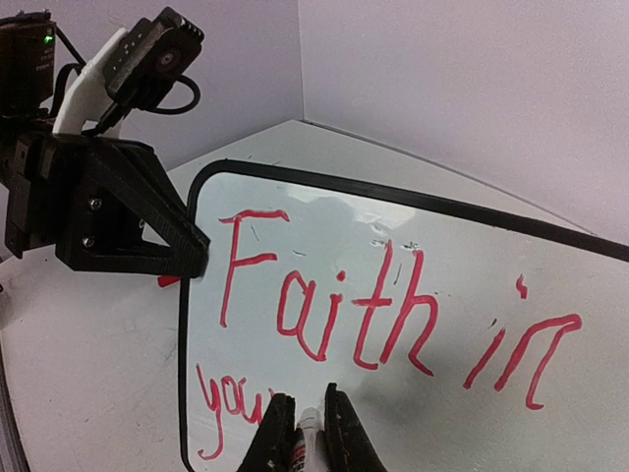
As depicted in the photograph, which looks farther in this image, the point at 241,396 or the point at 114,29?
the point at 114,29

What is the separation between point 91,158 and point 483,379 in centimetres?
19.5

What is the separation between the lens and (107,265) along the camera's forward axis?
5.98 inches

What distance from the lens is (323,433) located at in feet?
0.27

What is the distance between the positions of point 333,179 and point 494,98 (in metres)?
0.48

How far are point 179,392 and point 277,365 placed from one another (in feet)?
0.24

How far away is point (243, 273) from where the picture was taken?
0.475 feet

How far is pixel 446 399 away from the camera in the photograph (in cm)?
11.5

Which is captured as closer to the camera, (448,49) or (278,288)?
(278,288)

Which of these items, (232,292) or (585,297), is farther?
(232,292)

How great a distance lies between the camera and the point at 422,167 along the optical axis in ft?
1.82

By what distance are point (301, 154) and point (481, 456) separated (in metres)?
0.57

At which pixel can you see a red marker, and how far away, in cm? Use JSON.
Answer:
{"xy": [302, 444], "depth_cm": 7.7}

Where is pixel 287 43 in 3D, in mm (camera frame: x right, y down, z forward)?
(-42, -426, 664)

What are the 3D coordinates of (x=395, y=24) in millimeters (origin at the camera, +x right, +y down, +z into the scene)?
(158, -378, 506)

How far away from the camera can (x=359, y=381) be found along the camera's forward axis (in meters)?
0.13

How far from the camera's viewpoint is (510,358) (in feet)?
0.34

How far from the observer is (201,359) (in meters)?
0.16
